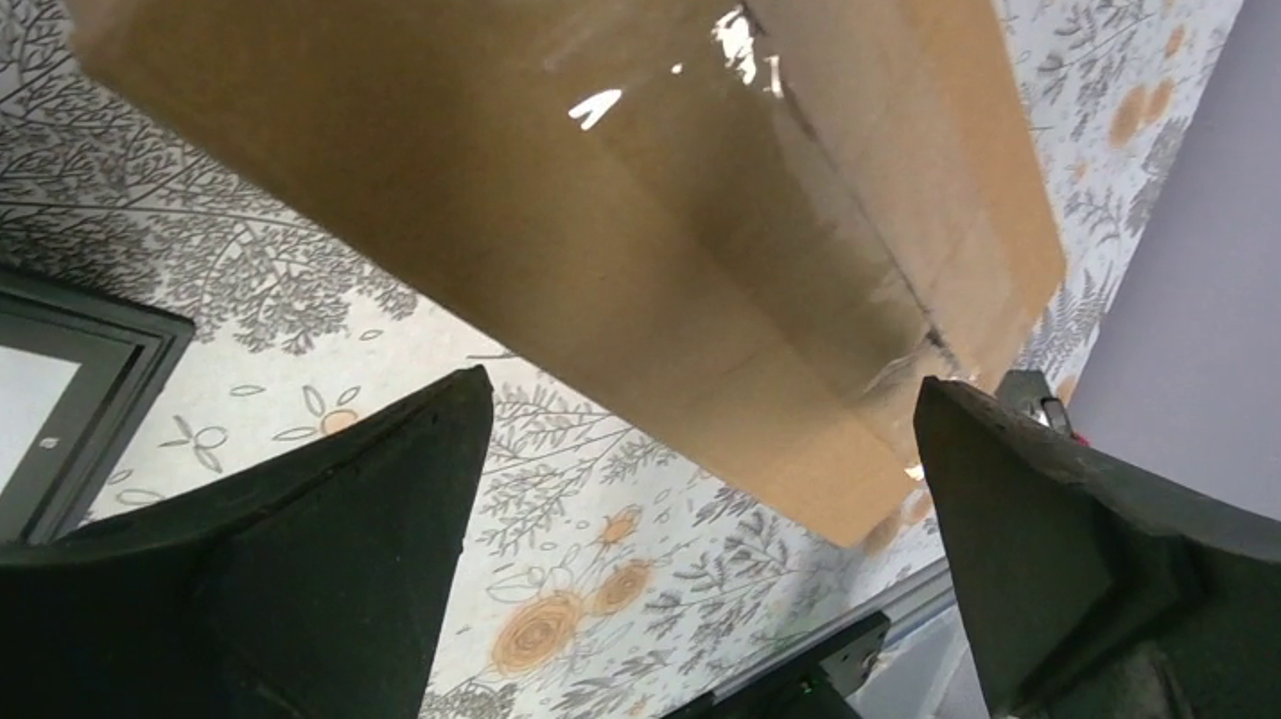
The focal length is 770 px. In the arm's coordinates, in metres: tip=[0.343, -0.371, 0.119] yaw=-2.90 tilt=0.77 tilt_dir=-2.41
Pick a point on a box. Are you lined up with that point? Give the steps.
Box: pixel (614, 81)
Spot straight below the gripper: (704, 393)
Error right in the image ≈ -0.029 m
Error up in the image ≈ 0.069 m
Image right, in the arm's axes = (cos(yaw), sin(yaw)) = (cos(-2.90), sin(-2.90)) = (-0.971, -0.239)
Image up, in the arm's axes = (-sin(yaw), cos(yaw)) = (0.239, -0.971)
Move = error right * image right + error up * image up = -0.029 * (-0.971, -0.239) + 0.069 * (0.239, -0.971) = (0.045, -0.060) m
Target = tip + move = (0.343, -0.371) + (0.045, -0.060) = (0.388, -0.431) m
Length of the move = sqrt(0.045^2 + (-0.060)^2) = 0.075 m
Lined up (within 0.02 m)? 0.075 >= 0.02, so no
